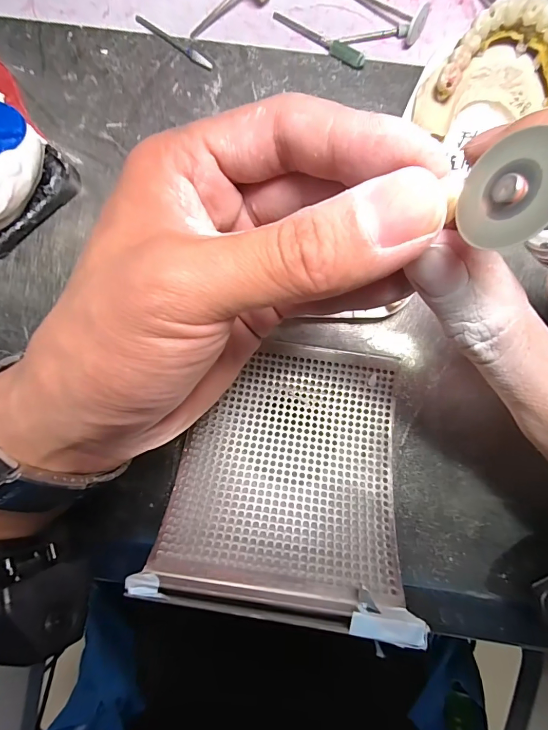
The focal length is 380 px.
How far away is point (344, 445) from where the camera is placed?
18.2 centimetres

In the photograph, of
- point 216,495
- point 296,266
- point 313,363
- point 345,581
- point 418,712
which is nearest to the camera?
point 296,266

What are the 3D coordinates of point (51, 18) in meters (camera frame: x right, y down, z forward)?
(-0.118, -0.184, 0.197)

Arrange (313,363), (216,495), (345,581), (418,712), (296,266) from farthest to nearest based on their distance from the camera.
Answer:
(418,712) → (313,363) → (216,495) → (345,581) → (296,266)

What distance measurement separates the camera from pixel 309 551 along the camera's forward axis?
0.154m

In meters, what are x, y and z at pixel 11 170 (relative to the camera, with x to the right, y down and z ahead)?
(-0.118, -0.088, 0.169)

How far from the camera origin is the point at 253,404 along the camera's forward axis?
18.7 cm

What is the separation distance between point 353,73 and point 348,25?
0.082 ft

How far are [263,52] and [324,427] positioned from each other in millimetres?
197

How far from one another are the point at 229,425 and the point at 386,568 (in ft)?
0.298

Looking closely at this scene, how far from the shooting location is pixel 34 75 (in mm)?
199

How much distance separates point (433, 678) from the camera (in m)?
0.355

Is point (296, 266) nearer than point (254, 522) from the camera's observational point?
Yes

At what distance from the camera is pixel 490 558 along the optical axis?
0.643 ft

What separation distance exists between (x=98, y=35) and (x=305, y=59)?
0.110 metres

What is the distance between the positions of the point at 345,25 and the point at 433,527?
0.266 meters

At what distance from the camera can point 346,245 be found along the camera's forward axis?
0.269 feet

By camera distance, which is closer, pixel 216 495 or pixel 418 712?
pixel 216 495

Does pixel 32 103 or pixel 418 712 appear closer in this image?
pixel 32 103

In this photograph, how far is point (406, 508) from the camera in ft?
0.648

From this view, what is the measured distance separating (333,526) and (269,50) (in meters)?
0.238

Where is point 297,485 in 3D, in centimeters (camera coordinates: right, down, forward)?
(1.1, 5.5, 17.2)

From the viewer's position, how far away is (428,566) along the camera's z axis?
0.650ft
